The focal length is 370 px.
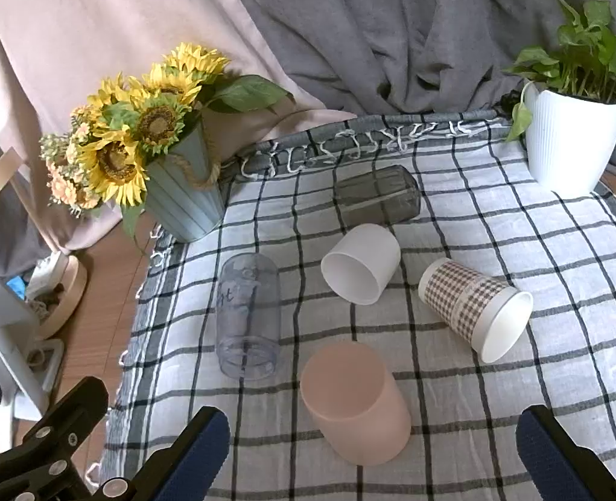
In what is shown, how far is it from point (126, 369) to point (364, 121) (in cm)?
50.5

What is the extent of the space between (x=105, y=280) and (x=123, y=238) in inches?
4.28

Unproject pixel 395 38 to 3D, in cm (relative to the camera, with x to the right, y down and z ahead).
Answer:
(11.1, -31.3, 46.9)

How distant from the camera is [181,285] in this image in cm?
49.7

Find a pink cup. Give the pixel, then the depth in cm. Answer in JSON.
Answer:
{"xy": [358, 413], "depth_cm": 20.4}

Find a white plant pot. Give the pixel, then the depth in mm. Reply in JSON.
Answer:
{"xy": [572, 147], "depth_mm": 358}

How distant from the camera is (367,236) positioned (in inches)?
14.54

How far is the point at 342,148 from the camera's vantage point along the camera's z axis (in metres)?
0.588

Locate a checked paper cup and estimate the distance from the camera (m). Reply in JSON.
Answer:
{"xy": [473, 307], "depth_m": 0.280}

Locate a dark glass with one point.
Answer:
(379, 195)

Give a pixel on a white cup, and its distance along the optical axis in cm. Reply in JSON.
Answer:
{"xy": [361, 271], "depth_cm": 35.2}

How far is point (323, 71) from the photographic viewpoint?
1.873 ft

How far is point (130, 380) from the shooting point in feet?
1.335

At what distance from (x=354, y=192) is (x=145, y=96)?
28.5 centimetres

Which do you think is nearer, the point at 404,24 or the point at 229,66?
the point at 404,24

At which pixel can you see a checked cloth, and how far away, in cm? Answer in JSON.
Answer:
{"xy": [578, 313], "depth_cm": 29.7}

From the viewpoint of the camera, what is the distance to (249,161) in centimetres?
61.5

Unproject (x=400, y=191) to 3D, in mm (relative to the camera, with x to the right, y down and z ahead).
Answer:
(107, -71, 425)

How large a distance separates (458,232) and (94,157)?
439mm

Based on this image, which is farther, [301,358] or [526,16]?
[526,16]

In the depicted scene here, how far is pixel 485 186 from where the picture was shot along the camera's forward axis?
1.518ft

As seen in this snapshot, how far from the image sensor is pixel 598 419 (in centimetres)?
22.1

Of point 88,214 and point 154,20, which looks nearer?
point 154,20
